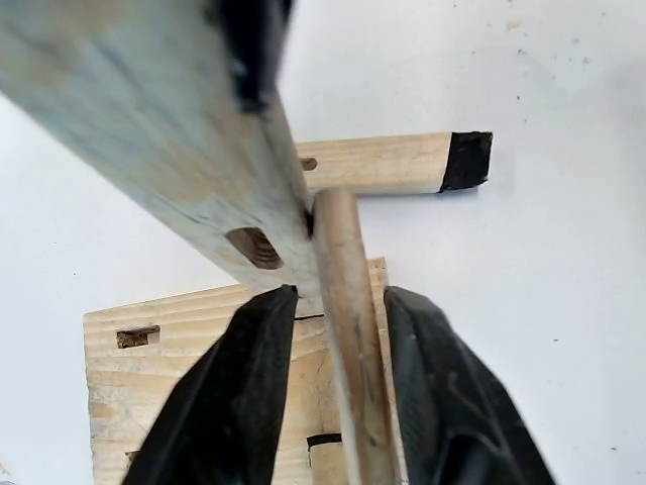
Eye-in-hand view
The surface at (108, 408) — depth? The camera is separated from the surface at (108, 408) by 21.2 cm.
How far does the surface at (404, 172) lie from the point of view of this shot? Measured from the camera, the surface at (404, 172) is 20.2 cm away.
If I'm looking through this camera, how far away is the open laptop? I can't spot any open laptop.
